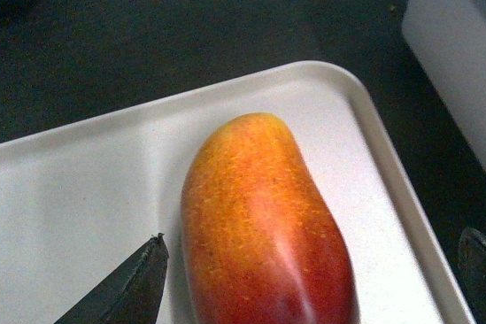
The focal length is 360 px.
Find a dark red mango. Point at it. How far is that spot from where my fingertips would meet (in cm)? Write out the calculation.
Where the fingertips would meet: at (309, 251), depth ≈ 10.0 cm
Dark red mango: at (267, 250), depth ≈ 11.3 cm
Ahead = object depth − fingertip depth = 11.3 − 10.0 = 1.3 cm
Right of the fingertips ≈ -1.2 cm
Down from the fingertips ≈ 0.3 cm
Distance = √(ahead² + right² + down²) = √(1.3² + (-1.2)² + 0.3²) = 1.8 cm
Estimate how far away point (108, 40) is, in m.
0.236
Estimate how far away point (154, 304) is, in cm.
9.2
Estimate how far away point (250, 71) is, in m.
0.215
